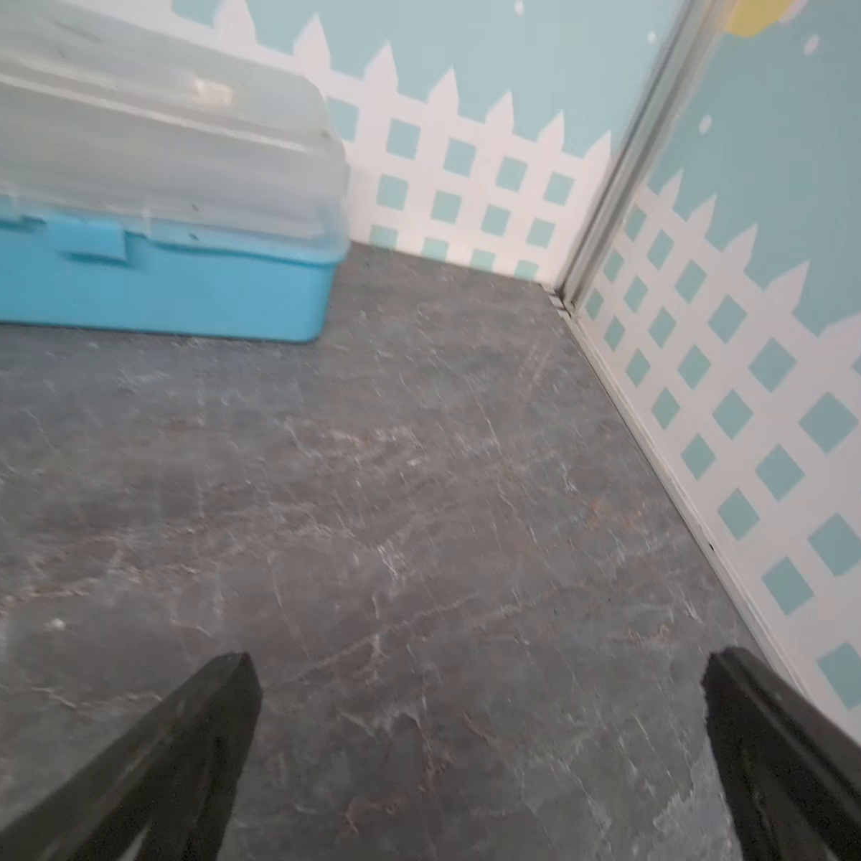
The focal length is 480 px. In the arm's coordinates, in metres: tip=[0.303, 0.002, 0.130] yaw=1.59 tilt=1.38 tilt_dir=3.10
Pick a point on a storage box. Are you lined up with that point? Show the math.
Storage box: pixel (34, 177)
Where the gripper would land if lowered vertically: (372, 857)
Gap right in the image ≈ -0.224 m
Gap up in the image ≈ 0.209 m
Image right, in the arm's axes = (cos(yaw), sin(yaw)) = (cos(1.59), sin(1.59)) = (-0.019, 1.000)
Image up, in the arm's axes = (-sin(yaw), cos(yaw)) = (-1.000, -0.019)
Move = gap right × image right + gap up × image up = -0.224 × (-0.019, 1.000) + 0.209 × (-1.000, -0.019) = (-0.205, -0.228) m
Target = tip + move = (0.303, 0.002) + (-0.205, -0.228) = (0.098, -0.226) m
Length of the move = √((-0.205)² + (-0.228)²) = 0.307 m
Lined up (within 0.02 m)? 0.307 ≥ 0.02, so no
